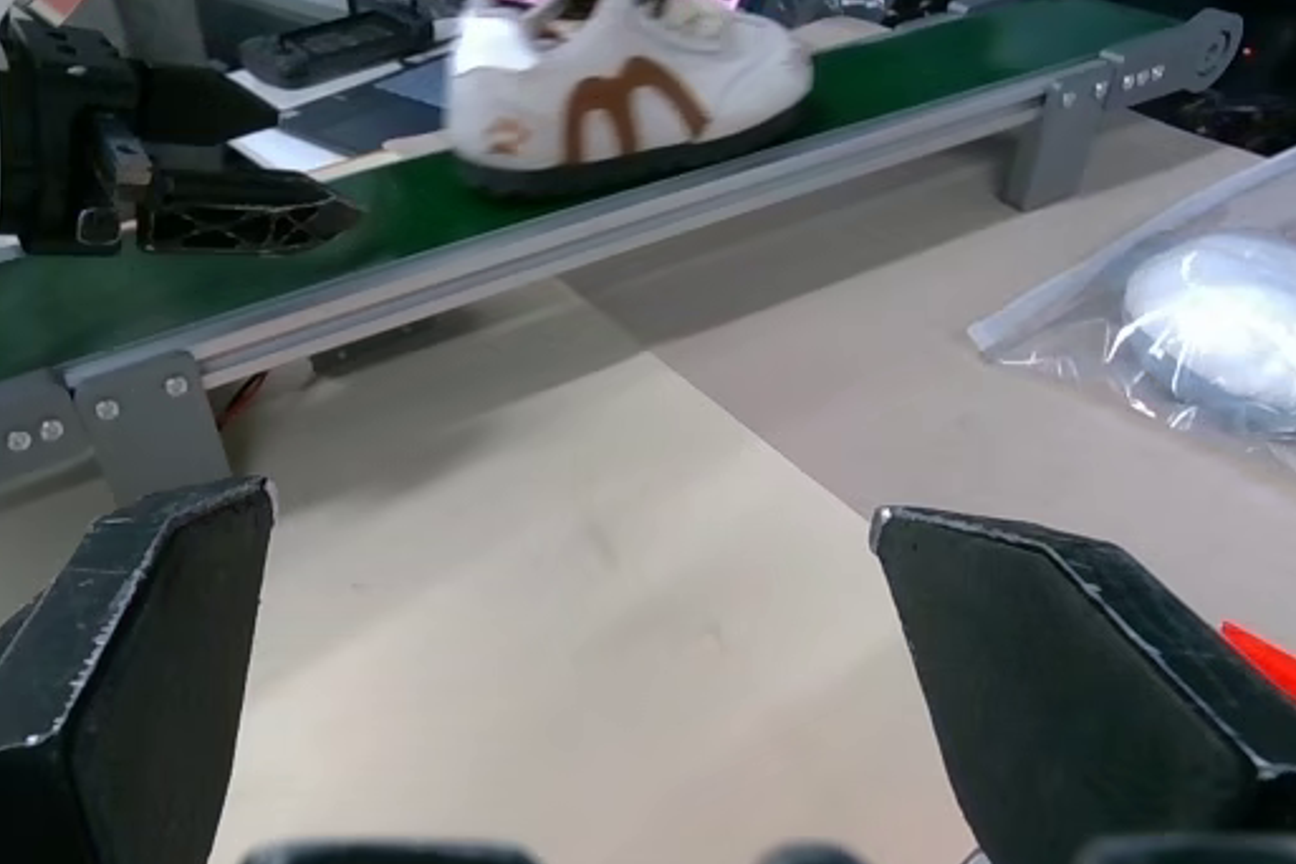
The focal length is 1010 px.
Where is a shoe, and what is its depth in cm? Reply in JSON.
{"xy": [622, 82], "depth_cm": 36.6}
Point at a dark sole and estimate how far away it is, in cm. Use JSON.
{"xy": [645, 168], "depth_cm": 39.0}
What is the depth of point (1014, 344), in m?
0.393
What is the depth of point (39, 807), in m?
0.059
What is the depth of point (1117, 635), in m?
0.068
